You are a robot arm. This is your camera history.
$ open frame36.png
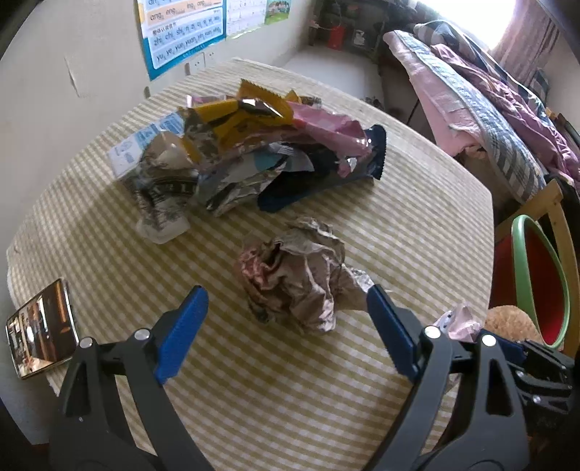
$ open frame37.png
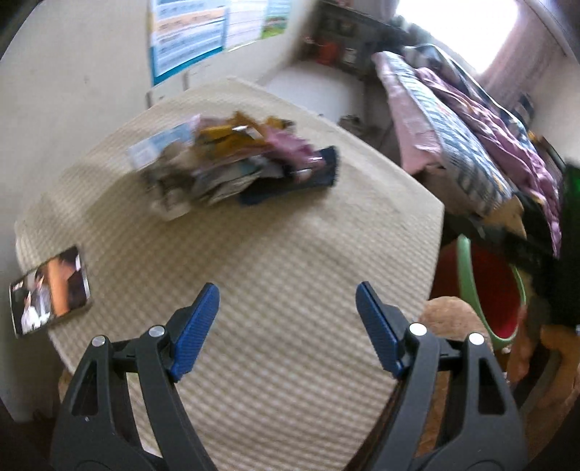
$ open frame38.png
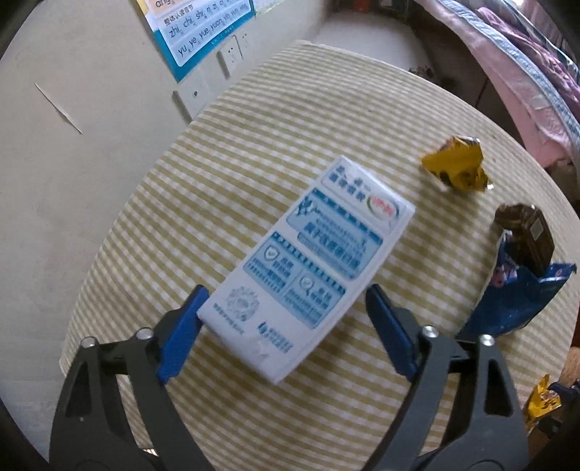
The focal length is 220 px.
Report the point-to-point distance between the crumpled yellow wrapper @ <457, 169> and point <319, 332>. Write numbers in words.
fourteen centimetres
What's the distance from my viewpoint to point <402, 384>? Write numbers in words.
ten centimetres
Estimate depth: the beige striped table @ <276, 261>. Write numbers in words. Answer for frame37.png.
twenty-three centimetres
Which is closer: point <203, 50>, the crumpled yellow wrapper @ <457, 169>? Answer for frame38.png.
the crumpled yellow wrapper @ <457, 169>
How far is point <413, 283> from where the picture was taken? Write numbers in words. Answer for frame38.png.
twelve centimetres
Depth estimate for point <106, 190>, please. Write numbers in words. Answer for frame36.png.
eighteen centimetres
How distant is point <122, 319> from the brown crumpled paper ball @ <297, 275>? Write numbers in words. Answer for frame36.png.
fourteen centimetres
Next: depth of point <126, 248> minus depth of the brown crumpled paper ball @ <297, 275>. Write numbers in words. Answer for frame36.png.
four centimetres
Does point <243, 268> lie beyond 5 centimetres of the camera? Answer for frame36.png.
yes
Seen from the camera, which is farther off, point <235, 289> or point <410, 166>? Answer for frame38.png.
point <410, 166>
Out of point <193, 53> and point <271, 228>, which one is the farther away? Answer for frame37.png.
point <193, 53>
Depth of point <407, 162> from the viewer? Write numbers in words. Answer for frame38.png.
fifteen centimetres
